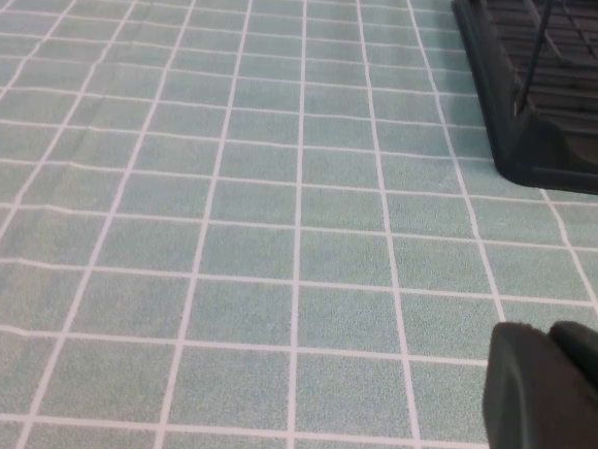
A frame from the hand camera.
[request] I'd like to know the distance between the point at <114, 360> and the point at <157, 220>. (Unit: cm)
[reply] 10.7 centimeters
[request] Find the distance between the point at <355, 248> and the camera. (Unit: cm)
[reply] 37.2 centimeters
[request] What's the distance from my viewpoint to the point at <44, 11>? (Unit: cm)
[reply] 63.1 centimeters
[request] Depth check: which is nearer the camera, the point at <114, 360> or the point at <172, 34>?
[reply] the point at <114, 360>
